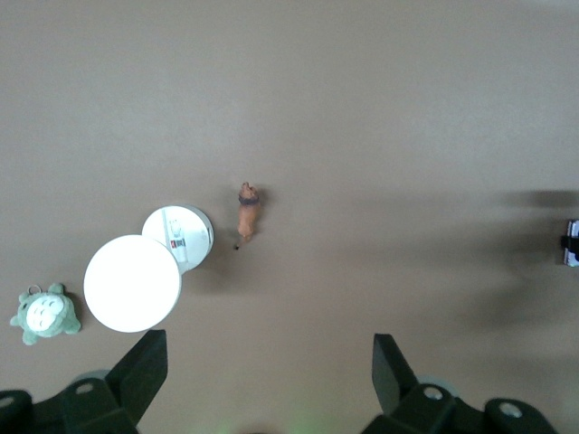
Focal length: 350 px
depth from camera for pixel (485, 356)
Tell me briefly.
Pixel (485, 356) is at a depth of 691 mm.

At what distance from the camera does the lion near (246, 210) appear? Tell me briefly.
The z-distance from the camera to the lion near (246, 210) is 571 mm.

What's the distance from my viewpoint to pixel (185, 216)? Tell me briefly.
Pixel (185, 216) has a depth from the camera of 607 mm.

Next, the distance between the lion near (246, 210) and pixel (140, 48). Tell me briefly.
distance from the lion near (246, 210) to pixel (140, 48) is roughly 328 mm

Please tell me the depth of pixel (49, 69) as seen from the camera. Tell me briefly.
The estimated depth of pixel (49, 69) from the camera is 590 mm.

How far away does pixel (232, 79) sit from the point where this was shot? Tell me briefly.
Pixel (232, 79) has a depth from the camera of 596 mm.

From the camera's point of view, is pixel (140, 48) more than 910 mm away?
no

